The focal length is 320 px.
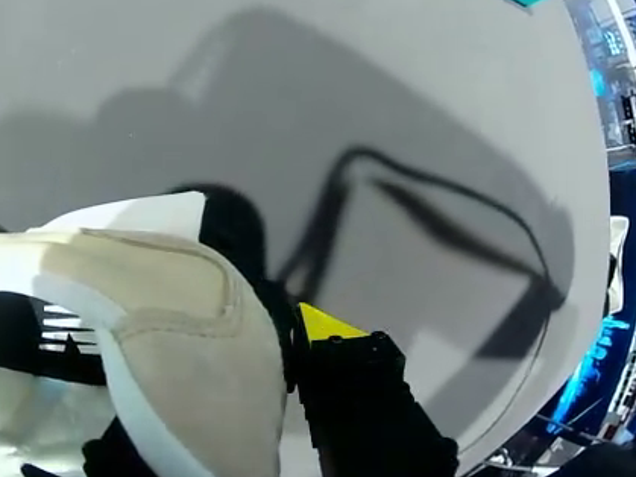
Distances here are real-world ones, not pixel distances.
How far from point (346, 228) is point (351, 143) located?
5.4cm

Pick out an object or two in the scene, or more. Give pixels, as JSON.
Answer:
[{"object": "heel collar", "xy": [188, 344]}]

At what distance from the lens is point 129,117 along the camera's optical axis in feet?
0.48

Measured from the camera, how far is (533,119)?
0.952 ft

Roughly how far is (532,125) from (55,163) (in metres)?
0.43

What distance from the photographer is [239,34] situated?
16.6 centimetres

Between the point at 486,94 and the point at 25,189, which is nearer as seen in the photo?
the point at 25,189

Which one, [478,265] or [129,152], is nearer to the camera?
[129,152]

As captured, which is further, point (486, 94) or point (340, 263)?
point (486, 94)

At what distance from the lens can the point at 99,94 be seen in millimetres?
138

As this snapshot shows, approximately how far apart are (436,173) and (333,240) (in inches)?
3.89

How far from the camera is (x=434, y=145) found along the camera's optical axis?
228mm

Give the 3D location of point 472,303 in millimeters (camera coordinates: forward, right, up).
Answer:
(259, 138, -60)

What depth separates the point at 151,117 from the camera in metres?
0.15

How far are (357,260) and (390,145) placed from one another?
81mm

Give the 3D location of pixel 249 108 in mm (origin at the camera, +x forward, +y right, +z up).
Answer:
(174, -39, 75)

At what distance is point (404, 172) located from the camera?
0.716 feet

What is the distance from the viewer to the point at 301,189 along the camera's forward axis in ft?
0.62
